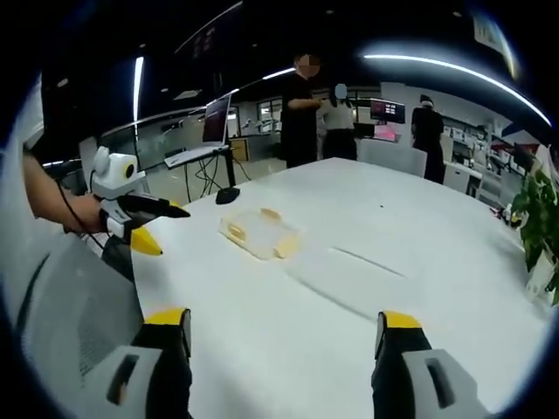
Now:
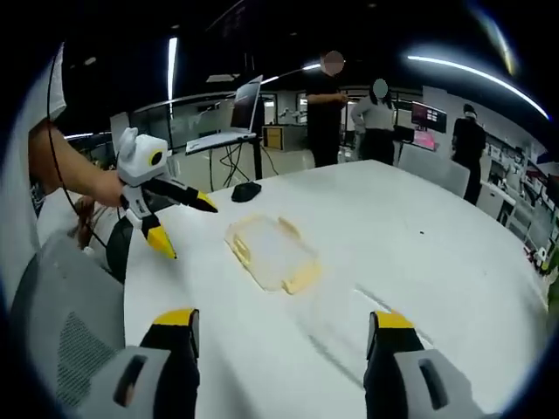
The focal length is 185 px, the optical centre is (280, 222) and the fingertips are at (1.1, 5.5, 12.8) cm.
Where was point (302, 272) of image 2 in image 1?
[287, 244]
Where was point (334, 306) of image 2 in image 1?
[318, 263]
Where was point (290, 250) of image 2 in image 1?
[275, 230]
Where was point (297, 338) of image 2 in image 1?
[292, 286]
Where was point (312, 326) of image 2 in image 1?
[303, 277]
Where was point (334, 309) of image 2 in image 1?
[319, 264]
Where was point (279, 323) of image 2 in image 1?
[278, 279]
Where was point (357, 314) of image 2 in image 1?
[340, 266]
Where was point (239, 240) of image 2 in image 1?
[234, 226]
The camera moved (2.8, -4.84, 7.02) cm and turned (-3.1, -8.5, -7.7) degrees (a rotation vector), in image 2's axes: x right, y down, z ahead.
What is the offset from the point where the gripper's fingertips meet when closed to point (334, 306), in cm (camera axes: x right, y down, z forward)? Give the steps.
In image 1: (318, 263)
Lens distortion: too large to triangulate
Estimated depth ≈ 21.5 cm
Right of the camera ≈ 7.0 cm
Down from the camera ≈ 11.0 cm
From the fingertips = (right, down, depth) − fingertips = (7.0, 11.0, 21.5) − (1.1, 5.5, 12.8) = (5.9, 5.5, 8.7) cm
Between the fingers? no
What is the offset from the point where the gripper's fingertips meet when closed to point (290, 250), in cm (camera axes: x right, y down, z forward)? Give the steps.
In image 1: (275, 230)
Lens distortion: small
With the camera's turn undone = (275, 230) rotated by (3.1, 8.5, 7.7) degrees = (302, 221)
Disparity in y = 221 − 250 = -29 px
Pixels from centre = 221 − 222 = -1 px
Depth = (focal length × move down − pixels from centre × move ahead) / disparity = (185 × (-4.84) − (-1) × 7.02) / (-29) = (-895.4 − (-7.02)) / (-29) = -888.38 / (-29) = 30.6 cm
Right of the camera = (x − centre x) × depth / focal length = (290 − 280) × 30.6 / 185 = 1.7 cm
Down from the camera = (y − centre y) × depth / focal length = (250 − 222) × 30.6 / 185 = 4.6 cm
From the fingertips = (right, down, depth) − fingertips = (1.7, 4.6, 30.6) − (1.1, 5.5, 12.8) = (0.6, -0.9, 17.8) cm
Between the fingers? no
